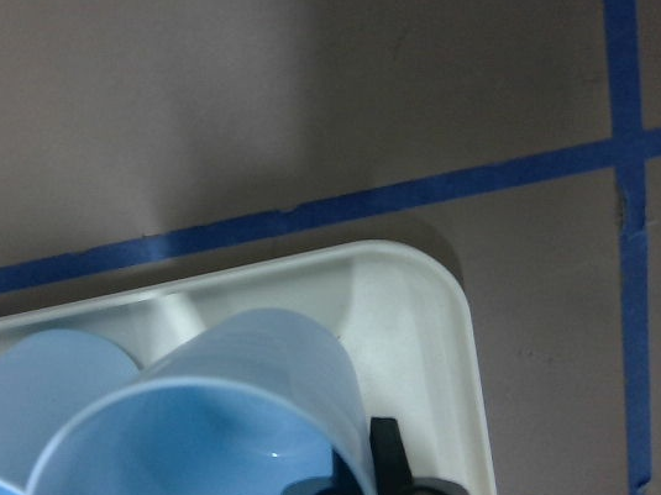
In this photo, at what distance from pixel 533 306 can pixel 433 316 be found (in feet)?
0.128

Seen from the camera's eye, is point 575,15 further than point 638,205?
No

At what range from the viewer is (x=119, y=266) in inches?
8.27

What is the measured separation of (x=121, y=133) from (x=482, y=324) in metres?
0.148

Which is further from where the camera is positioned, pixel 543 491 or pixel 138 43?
pixel 543 491

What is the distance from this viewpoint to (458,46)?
7.27 inches

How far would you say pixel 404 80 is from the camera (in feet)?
0.617

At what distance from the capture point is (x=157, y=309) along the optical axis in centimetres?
21.3

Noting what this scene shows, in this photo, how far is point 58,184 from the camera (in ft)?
0.653

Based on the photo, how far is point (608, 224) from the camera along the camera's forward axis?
0.207 metres

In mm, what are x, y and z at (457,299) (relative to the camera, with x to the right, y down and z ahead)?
(45, 19, 206)

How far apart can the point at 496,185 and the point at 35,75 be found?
6.27 inches

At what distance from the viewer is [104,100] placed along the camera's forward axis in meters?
0.189

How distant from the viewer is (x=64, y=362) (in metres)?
0.192

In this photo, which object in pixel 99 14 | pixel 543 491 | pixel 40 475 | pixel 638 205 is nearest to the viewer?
pixel 40 475

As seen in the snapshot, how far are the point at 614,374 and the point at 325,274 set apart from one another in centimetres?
12.3

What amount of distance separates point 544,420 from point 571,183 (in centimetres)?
10.0

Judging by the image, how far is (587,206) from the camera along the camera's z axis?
20.4 centimetres

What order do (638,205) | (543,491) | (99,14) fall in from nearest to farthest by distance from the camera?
1. (99,14)
2. (638,205)
3. (543,491)

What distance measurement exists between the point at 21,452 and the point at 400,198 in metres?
0.138

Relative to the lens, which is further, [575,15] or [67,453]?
[575,15]

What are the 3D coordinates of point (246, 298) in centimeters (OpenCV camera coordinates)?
(-3.1, 1.9, 21.1)

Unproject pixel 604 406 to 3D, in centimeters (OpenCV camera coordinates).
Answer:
(11.1, 6.5, 23.5)
